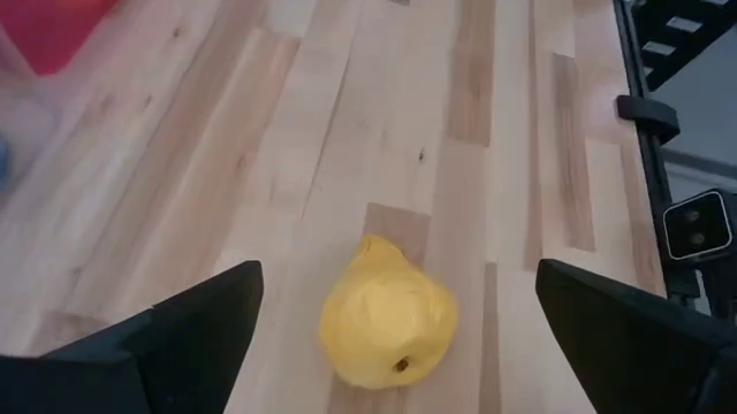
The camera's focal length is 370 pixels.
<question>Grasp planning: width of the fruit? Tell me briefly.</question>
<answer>About 6.6 centimetres, judging by the image.</answer>
